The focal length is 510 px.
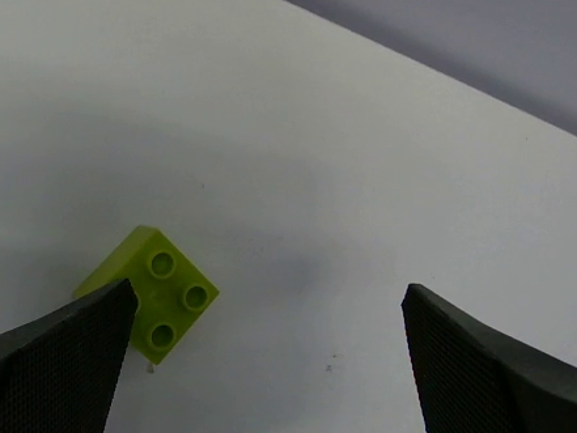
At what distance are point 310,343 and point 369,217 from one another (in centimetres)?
6.1

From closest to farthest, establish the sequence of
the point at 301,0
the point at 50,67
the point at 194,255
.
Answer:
the point at 50,67 < the point at 194,255 < the point at 301,0

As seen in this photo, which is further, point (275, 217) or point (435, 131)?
point (435, 131)

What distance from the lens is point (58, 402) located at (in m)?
0.10

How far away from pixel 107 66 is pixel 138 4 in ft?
0.08

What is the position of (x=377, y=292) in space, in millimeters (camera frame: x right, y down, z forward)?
(41, 35, 234)

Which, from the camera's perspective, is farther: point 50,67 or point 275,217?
point 275,217

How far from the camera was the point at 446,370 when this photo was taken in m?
0.11

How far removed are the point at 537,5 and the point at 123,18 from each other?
6.73 inches

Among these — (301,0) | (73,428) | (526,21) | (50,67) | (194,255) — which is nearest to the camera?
(73,428)

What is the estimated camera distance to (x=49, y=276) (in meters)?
0.16

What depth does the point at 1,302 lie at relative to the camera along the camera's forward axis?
0.495ft

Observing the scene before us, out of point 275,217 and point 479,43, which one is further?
point 479,43

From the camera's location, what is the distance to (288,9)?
20.2cm

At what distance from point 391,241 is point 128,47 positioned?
0.456 feet

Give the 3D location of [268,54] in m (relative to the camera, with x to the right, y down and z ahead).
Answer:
(-0.008, -0.062, 0.198)

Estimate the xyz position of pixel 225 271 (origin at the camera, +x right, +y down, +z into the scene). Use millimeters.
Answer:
(-24, 21, 192)

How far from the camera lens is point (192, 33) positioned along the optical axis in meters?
0.18

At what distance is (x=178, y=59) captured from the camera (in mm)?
178

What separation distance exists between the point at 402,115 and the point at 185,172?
0.361 ft

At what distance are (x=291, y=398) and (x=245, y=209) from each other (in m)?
0.08

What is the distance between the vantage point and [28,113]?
15.3 centimetres

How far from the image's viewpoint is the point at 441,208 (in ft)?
0.84
